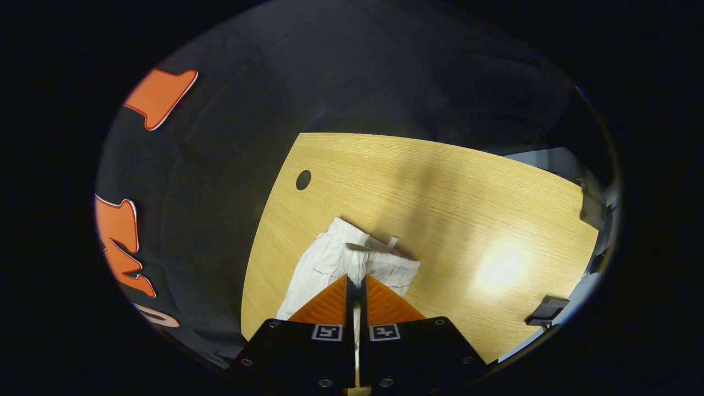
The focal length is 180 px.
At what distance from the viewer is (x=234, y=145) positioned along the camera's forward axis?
31.1cm

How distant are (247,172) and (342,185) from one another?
25.4 centimetres

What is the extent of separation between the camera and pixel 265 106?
31.4 cm

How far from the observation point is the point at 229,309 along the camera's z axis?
0.415 meters

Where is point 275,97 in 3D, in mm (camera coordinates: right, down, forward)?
(-185, -283, 316)

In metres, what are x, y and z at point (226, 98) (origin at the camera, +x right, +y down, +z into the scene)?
(-0.260, -0.241, 0.225)

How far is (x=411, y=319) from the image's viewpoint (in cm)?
7.1

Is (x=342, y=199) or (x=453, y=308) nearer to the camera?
(x=453, y=308)

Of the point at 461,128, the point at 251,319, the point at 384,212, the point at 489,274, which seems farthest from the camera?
the point at 461,128

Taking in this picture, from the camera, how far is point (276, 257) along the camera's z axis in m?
0.376

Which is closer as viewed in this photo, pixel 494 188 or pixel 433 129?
pixel 494 188

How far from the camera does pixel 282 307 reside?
0.312 metres

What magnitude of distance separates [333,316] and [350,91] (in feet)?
2.038

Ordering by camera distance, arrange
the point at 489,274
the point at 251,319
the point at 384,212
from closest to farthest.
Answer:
the point at 489,274 < the point at 384,212 < the point at 251,319

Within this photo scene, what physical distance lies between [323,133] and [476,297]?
0.505 m

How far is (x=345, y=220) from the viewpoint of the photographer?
293 mm

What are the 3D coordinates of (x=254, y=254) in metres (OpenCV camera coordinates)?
(-0.290, 0.176, 0.439)

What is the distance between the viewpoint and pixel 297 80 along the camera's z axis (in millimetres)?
323

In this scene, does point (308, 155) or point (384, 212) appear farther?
point (308, 155)

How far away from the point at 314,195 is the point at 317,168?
77 millimetres

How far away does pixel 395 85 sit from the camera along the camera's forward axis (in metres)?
0.462

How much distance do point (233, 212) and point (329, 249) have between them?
0.291m

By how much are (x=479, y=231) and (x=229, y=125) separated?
491 mm
